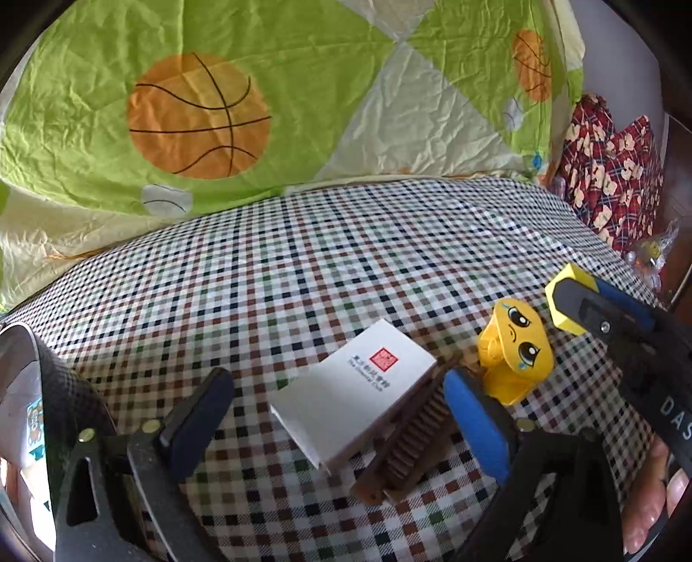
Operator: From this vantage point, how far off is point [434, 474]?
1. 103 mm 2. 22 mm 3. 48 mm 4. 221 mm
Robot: 1
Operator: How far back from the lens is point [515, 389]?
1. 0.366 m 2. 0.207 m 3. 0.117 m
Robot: 3
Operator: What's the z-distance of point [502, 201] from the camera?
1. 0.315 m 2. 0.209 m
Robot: 1
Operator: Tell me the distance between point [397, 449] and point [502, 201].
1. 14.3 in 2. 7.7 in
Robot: 1
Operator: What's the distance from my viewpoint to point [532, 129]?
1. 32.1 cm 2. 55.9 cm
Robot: 1
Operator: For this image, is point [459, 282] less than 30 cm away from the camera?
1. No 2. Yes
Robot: 2
